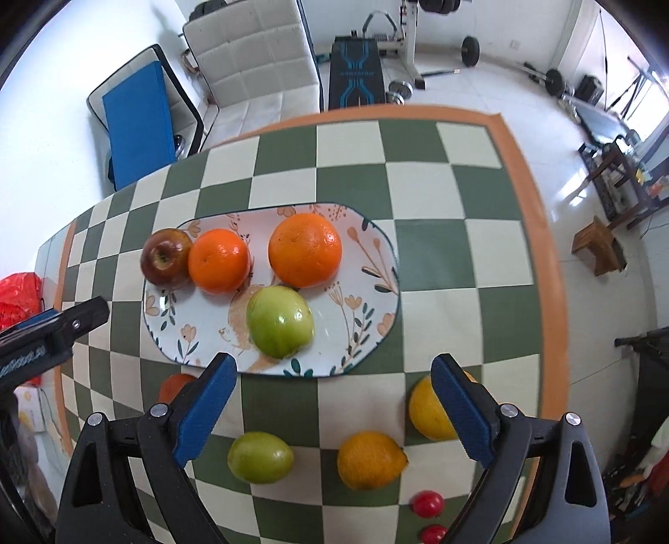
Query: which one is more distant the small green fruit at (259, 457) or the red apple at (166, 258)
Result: the red apple
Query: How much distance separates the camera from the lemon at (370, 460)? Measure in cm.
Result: ~16.5cm
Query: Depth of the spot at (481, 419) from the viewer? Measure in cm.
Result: ~6.5cm
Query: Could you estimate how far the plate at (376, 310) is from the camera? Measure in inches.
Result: ~8.8in
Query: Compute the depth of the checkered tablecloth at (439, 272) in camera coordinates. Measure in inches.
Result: ~9.5in
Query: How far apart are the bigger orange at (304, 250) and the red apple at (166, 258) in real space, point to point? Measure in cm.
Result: ~14.0cm
